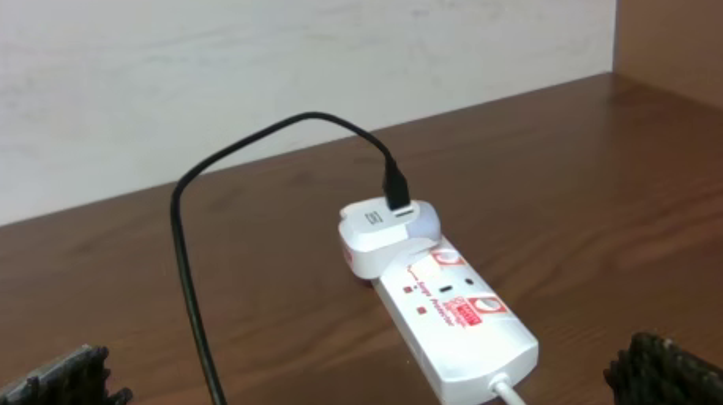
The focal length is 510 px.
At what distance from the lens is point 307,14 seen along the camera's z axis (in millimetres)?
577

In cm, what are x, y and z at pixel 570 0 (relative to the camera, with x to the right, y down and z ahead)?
(27.3, -26.4, 67.4)

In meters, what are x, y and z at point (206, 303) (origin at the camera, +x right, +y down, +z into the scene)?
(-0.120, 0.078, 0.393)

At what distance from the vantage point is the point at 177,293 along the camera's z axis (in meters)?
0.41

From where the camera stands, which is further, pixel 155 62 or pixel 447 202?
pixel 155 62

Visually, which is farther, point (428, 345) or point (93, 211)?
point (93, 211)

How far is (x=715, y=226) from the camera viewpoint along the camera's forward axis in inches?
15.59

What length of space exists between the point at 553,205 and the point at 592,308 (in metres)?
0.13

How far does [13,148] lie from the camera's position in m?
0.54

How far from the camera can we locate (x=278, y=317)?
36.7 cm

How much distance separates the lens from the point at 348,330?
346 millimetres

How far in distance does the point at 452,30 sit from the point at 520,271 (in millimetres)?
373

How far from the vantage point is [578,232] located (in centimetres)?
41.1

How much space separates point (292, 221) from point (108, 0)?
295 mm

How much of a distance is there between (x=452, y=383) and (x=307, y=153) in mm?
391

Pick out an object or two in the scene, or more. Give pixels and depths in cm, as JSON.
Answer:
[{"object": "boxy white adapter", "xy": [385, 230], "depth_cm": 34.4}]

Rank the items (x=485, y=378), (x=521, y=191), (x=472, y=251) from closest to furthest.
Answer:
1. (x=485, y=378)
2. (x=472, y=251)
3. (x=521, y=191)

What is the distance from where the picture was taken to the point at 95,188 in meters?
0.58
